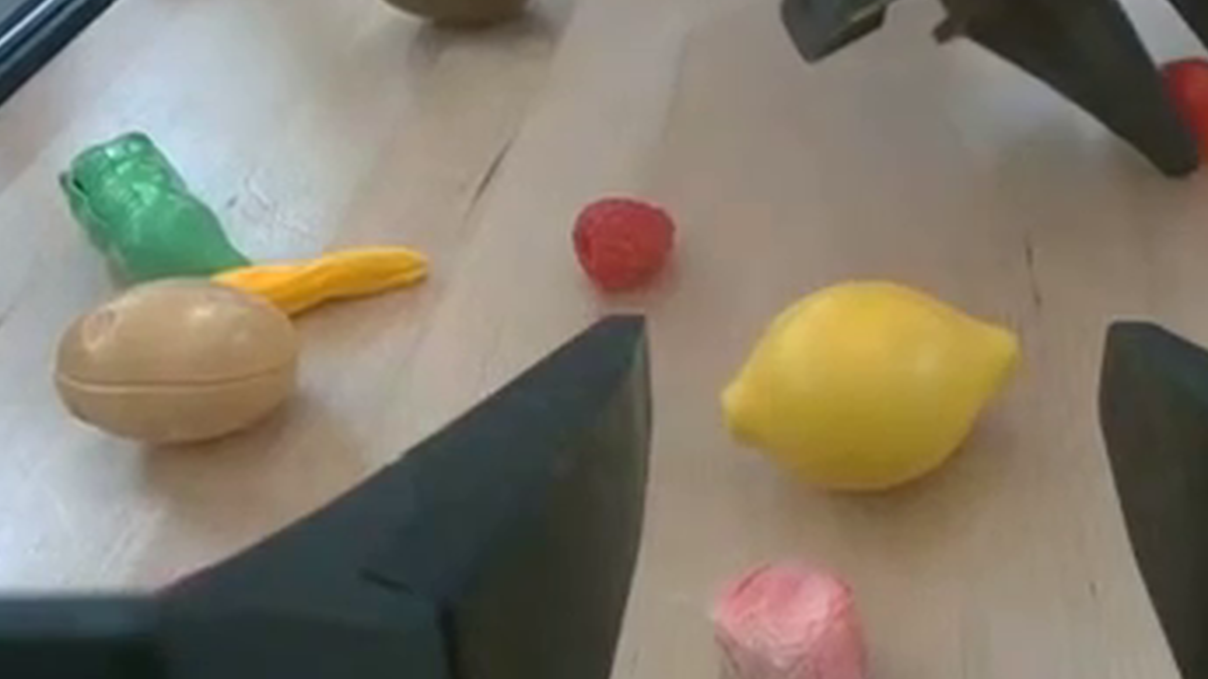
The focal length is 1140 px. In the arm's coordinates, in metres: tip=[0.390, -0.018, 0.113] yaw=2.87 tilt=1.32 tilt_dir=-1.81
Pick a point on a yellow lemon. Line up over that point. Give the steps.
Yellow lemon: pixel (870, 383)
Going straight down, the gripper lands: below the picture
Gap right in the picture: about -0.002 m
Gap up in the picture: about 0.088 m
Picture right, in the arm's axes = (cos(yaw), sin(yaw)) = (cos(2.87), sin(2.87)) = (-0.963, 0.268)
Picture up, in the arm's axes = (-sin(yaw), cos(yaw)) = (-0.268, -0.963)
Move = gap right * picture right + gap up * picture up = -0.002 * (-0.963, 0.268) + 0.088 * (-0.268, -0.963) = (-0.022, -0.085) m
New position = tip + move = (0.390, -0.018) + (-0.022, -0.085) = (0.368, -0.103) m
Length of the move = sqrt((-0.022)^2 + (-0.085)^2) = 0.088 m
Lined up before the move (within 0.02 m)? 0.088 >= 0.02, so no
